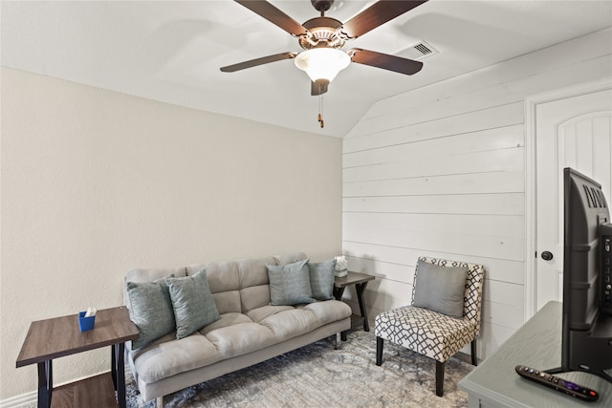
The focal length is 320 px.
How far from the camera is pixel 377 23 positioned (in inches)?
60.9

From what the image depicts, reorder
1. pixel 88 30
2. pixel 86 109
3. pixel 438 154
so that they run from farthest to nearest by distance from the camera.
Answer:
pixel 438 154 → pixel 86 109 → pixel 88 30

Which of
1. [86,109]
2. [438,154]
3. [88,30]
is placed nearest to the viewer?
[88,30]

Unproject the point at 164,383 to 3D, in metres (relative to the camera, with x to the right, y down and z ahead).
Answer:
(-0.91, 1.16, 2.09)

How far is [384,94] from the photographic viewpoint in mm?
3531

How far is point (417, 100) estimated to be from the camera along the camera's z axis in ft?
11.1

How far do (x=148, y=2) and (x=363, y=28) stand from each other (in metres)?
1.31

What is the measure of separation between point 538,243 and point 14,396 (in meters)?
3.98

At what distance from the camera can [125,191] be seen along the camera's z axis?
2.68 meters

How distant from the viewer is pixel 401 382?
2564 mm

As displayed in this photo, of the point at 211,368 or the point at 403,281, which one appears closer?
the point at 211,368

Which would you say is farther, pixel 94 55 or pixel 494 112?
pixel 494 112

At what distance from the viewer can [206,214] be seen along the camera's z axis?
3.14m

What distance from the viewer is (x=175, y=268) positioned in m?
2.81

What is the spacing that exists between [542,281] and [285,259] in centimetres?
228

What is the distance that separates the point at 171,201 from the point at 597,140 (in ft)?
11.1

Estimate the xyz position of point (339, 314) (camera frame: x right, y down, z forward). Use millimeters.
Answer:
(320, 1046, 3051)

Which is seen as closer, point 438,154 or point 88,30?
point 88,30

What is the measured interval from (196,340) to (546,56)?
3.42 metres

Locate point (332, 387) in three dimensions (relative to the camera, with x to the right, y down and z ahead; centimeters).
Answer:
(20, 142, 250)

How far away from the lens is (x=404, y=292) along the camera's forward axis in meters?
3.47

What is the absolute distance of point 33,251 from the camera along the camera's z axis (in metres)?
2.29

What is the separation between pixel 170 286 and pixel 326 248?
6.80 feet
